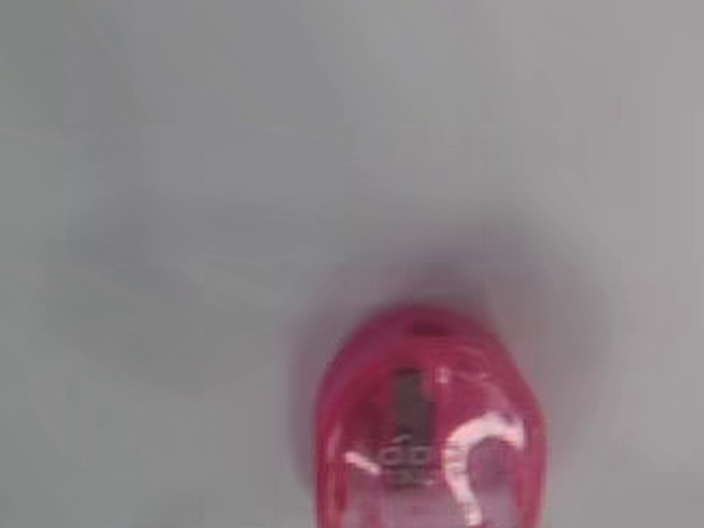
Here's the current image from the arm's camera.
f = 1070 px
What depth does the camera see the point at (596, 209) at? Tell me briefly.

The depth at the point at (596, 209) is 0.171 meters.

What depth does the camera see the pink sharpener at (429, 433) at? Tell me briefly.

The depth at the pink sharpener at (429, 433) is 0.162 meters.

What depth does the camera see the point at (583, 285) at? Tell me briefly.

The depth at the point at (583, 285) is 0.174 meters.

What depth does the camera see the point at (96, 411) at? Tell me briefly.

The depth at the point at (96, 411) is 0.174 meters.

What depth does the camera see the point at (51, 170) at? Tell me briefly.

The depth at the point at (51, 170) is 0.163 meters.

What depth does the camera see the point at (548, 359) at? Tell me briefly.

The depth at the point at (548, 359) is 0.177 meters.

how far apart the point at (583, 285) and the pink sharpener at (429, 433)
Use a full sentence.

From the point at (583, 285) to the pink sharpener at (429, 433) it is 0.037 meters.

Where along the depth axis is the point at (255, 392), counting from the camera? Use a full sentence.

Seen from the camera, the point at (255, 392) lies at a depth of 0.175 meters.

